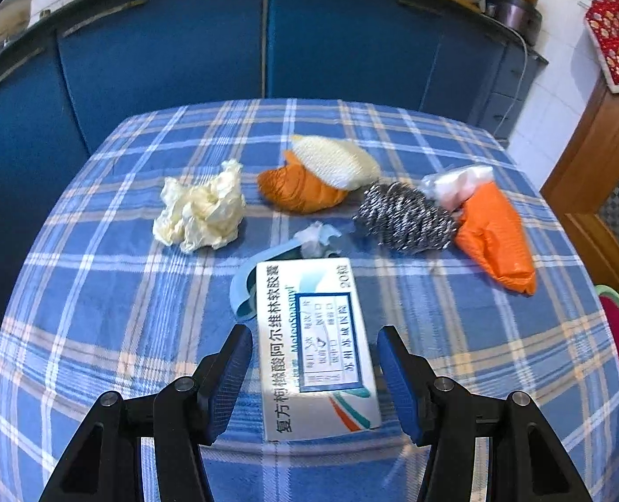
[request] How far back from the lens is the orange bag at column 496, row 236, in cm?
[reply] ~15.5 cm
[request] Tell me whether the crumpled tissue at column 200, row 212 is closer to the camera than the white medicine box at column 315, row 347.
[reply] nope
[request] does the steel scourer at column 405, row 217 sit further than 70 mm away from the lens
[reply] yep
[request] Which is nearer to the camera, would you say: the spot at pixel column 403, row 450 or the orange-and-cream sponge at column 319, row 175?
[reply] the spot at pixel column 403, row 450
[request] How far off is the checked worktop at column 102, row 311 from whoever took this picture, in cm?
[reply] ~13.5 cm
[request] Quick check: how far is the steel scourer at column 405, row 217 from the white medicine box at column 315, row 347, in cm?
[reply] ~8.8 cm
